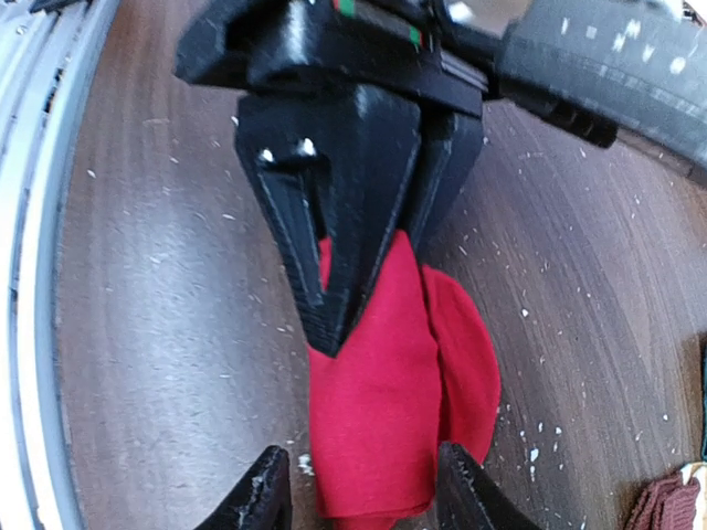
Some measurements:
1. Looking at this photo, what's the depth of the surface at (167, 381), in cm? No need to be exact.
12 cm
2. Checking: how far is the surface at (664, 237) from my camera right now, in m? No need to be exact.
0.18 m
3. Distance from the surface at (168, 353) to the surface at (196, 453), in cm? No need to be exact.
4 cm
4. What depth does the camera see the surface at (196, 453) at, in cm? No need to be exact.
11 cm
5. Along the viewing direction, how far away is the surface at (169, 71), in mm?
176 mm
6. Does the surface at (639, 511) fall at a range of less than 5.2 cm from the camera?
Nope
